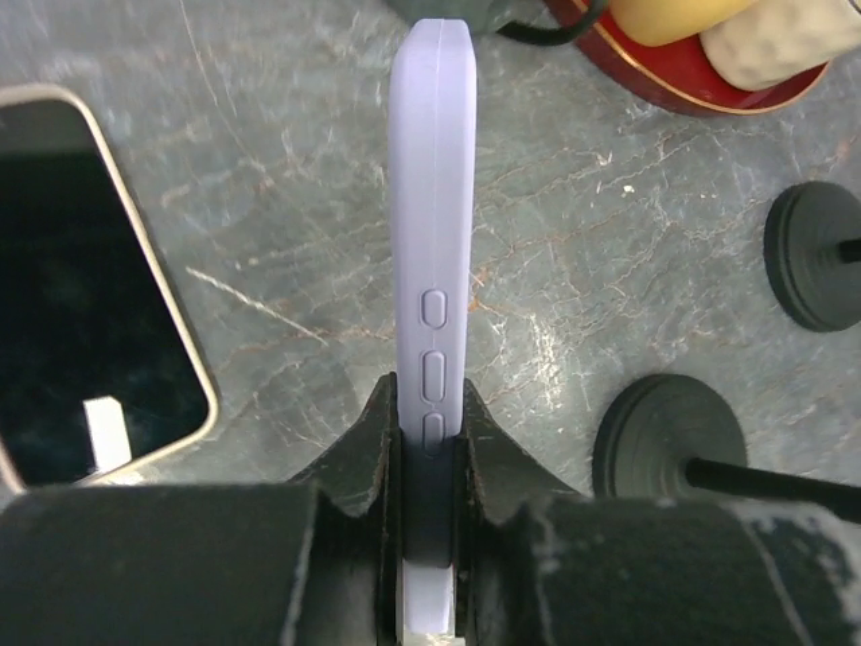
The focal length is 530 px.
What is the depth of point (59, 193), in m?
0.203
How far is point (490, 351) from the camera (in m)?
0.282
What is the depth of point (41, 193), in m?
0.200
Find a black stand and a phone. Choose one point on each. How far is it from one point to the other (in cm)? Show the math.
Black stand: pixel (814, 218), depth ≈ 36.8 cm
Phone: pixel (105, 386), depth ≈ 20.4 cm
Offset across the image ≈ 40.8 cm
Depth offset = 36.8 - 20.4 = 16.4 cm
Total distance = sqrt(offset across the image^2 + depth offset^2) = sqrt(40.8^2 + 16.4^2) = 44.0 cm
